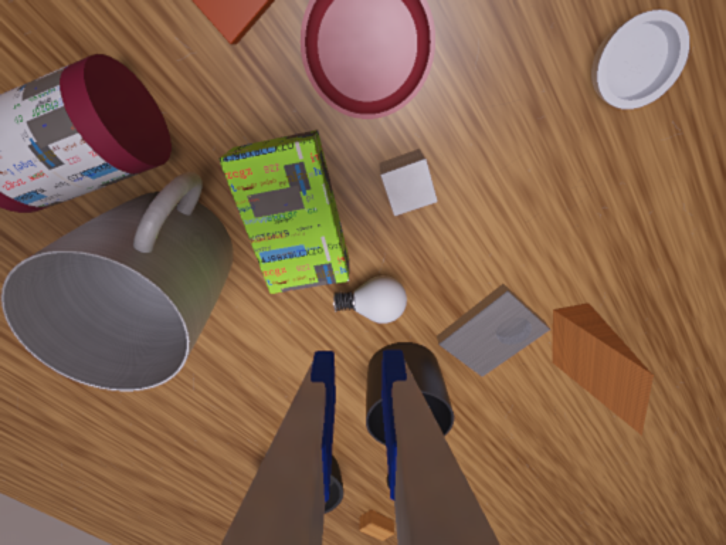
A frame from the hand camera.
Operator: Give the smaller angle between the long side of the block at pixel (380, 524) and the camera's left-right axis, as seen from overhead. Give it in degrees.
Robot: 40°
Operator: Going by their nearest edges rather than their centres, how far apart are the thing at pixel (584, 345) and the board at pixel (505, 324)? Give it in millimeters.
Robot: 7 mm
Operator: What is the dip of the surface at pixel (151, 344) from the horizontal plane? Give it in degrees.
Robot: 89°
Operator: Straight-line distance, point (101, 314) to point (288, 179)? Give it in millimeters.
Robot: 168 mm
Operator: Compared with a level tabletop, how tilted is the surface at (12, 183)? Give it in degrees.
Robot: 21°
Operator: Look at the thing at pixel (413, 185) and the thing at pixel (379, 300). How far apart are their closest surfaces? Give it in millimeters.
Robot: 57 mm
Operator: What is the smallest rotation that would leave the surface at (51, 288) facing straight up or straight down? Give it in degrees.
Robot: 89°
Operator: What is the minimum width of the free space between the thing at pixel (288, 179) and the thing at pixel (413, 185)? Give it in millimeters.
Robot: 37 mm
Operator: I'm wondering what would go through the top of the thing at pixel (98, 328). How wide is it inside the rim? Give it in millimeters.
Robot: 97 mm
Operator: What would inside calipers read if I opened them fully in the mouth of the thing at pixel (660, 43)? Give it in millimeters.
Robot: 42 mm
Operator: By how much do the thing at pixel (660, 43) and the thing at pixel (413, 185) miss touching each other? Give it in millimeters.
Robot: 114 mm
